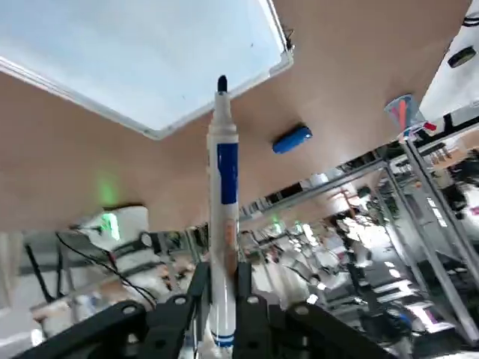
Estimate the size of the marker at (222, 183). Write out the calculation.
Real span ≈ 12.8 cm
Endpoints: (222, 75), (222, 343)
Span in the image = 343 − 75 = 268 px
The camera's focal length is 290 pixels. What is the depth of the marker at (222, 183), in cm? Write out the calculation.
Distance from the camera = focal length × real span / span in the image = 290 × 12.8 / 268 = 13.9 cm
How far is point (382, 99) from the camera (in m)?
0.823
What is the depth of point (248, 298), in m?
0.111
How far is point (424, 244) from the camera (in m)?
1.744
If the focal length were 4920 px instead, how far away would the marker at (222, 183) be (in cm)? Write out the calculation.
Distance from the camera = focal length × real span / span in the image = 4920 × 12.8 / 268 = 235.0 cm
